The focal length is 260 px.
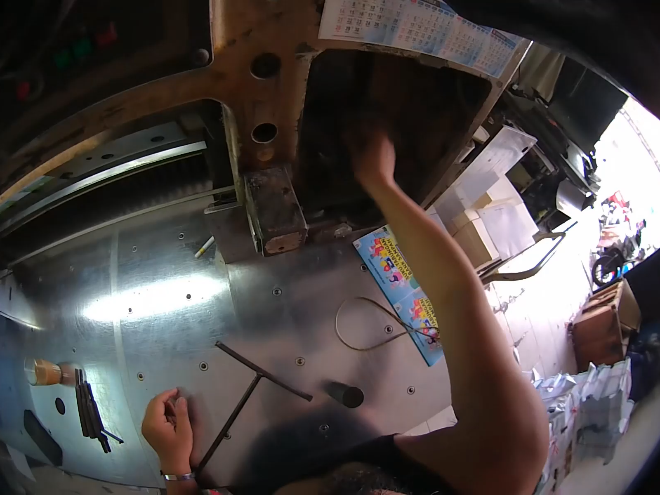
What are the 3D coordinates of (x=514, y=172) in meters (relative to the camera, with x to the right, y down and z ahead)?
(1.113, -0.443, 1.184)

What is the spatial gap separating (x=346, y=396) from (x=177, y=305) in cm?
33.6

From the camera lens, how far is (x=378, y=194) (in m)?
0.41

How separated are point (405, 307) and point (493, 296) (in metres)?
1.32

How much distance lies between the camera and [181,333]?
1.276 ft

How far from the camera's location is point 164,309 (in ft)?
1.30

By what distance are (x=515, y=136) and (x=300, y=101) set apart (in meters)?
0.41

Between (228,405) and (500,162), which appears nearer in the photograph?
(228,405)

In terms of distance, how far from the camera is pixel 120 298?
378 mm

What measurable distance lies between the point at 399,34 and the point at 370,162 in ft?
0.75

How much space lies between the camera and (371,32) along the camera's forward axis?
0.636 ft

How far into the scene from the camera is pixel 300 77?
0.23m

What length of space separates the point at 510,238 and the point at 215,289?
97.8cm

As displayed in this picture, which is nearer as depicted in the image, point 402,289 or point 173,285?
point 173,285

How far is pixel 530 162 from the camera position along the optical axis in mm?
1065

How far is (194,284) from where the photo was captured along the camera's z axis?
432mm

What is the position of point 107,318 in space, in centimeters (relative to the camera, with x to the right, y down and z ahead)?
(-44.2, 14.4, 34.9)

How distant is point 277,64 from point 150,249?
1.441 ft

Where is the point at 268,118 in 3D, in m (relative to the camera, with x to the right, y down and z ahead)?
(-0.070, -0.151, 0.266)

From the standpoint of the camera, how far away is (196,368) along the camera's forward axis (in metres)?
0.37
